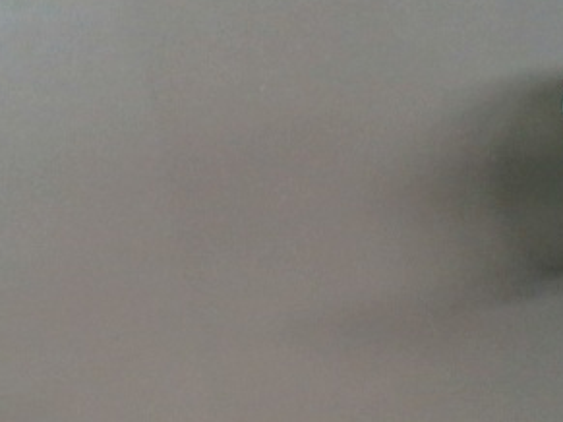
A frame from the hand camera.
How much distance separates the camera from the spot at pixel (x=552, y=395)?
~52.6cm
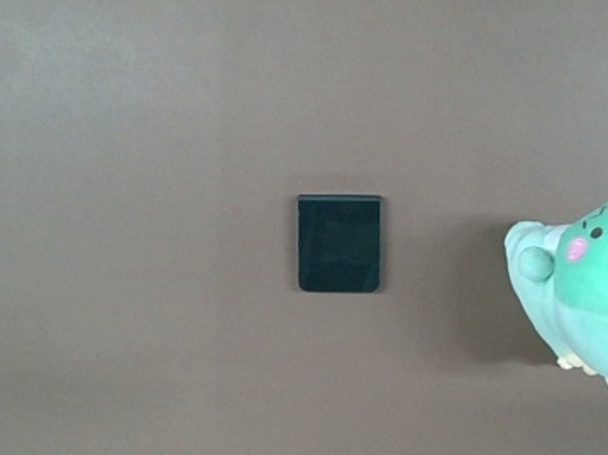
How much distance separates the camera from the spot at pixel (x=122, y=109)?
~58.5cm
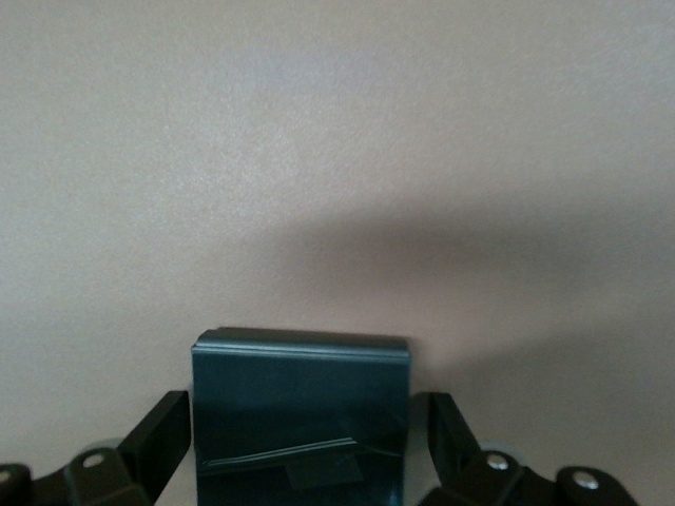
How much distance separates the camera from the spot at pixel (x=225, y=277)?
~14.8cm
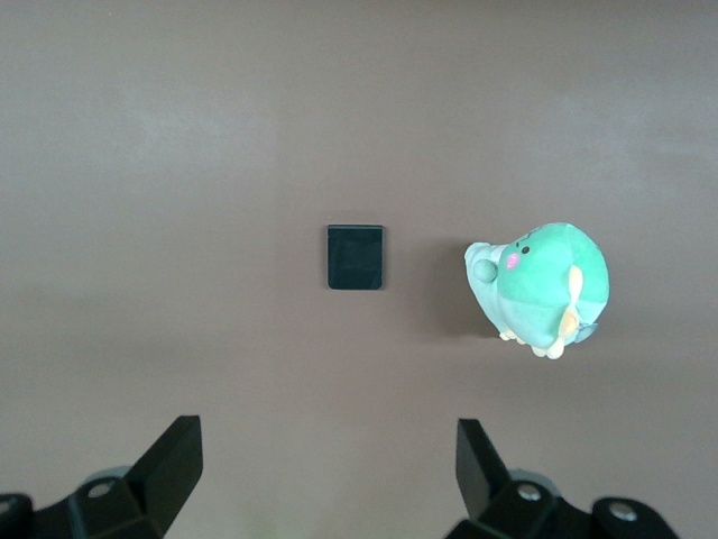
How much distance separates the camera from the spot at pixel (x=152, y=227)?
~57.9cm
